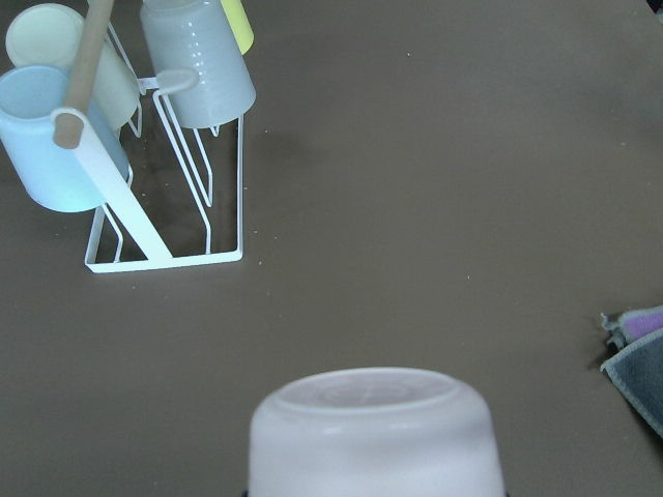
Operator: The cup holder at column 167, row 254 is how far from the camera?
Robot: About 40.0 centimeters
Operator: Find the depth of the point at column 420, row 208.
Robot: About 43.5 centimeters
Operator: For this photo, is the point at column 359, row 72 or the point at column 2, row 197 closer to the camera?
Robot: The point at column 2, row 197
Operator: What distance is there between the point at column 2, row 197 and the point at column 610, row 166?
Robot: About 57.9 centimeters
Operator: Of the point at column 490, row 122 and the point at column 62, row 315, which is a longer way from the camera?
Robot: The point at column 490, row 122
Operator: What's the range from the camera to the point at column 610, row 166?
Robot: About 45.0 centimeters
